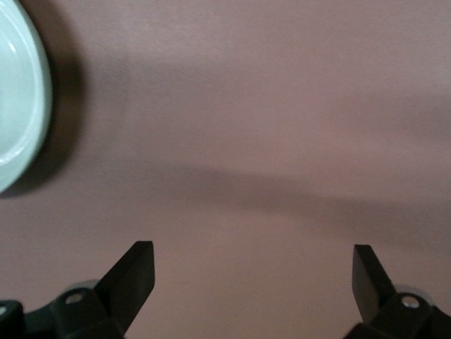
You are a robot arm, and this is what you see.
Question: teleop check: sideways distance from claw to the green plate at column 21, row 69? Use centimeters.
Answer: left by 18.7 cm

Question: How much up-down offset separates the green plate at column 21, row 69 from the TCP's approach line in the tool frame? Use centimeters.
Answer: up by 10.2 cm

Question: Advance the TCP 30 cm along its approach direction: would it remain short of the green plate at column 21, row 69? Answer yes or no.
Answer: no

